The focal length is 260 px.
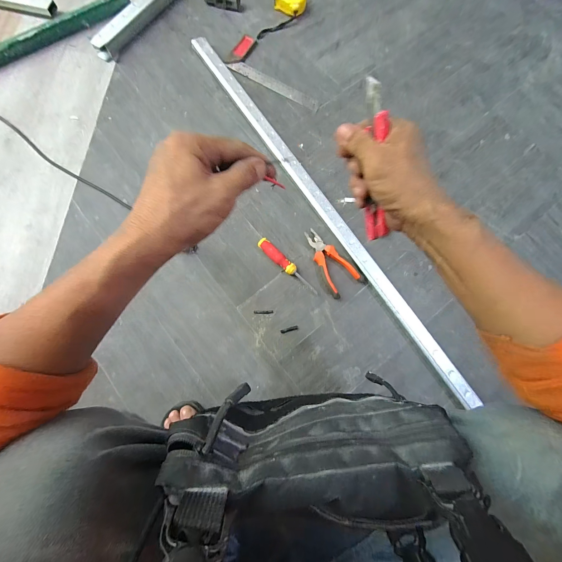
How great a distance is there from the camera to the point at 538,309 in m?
0.21

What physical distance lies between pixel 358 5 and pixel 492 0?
429mm

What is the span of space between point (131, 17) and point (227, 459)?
109.3 cm

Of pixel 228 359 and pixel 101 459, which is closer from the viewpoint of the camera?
pixel 101 459

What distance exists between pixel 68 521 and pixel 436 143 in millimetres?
926

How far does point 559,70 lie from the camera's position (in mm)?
759

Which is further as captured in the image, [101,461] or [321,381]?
[321,381]

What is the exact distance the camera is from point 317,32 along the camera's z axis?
77.4cm

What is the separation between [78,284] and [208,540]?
17.3 cm

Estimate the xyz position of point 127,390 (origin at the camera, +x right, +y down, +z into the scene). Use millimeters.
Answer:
(-329, 235, 560)

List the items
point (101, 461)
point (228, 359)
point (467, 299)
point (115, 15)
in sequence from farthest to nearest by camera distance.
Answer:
point (115, 15) > point (228, 359) > point (467, 299) > point (101, 461)

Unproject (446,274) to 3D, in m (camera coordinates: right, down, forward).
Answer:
(0.164, -0.007, 0.259)

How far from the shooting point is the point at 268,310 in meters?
0.60

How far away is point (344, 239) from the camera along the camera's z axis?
0.63m

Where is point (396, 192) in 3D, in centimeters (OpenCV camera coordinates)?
(10.7, -8.3, 24.3)

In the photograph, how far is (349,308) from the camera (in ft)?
2.00

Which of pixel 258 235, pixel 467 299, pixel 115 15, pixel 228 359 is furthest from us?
pixel 115 15

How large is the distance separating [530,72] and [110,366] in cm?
135.7

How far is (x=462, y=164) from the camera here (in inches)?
27.17

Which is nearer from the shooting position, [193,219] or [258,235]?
[193,219]

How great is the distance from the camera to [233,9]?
776 mm

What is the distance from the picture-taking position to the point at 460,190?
0.68 m

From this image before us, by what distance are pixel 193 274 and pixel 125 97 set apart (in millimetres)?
545
